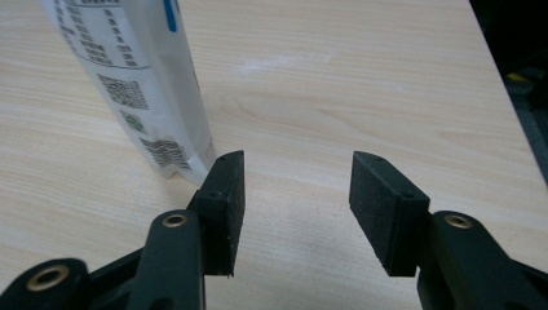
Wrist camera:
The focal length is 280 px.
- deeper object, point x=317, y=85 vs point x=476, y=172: point x=317, y=85
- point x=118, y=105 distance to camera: 12.7 cm
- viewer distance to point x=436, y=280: 6.6 cm
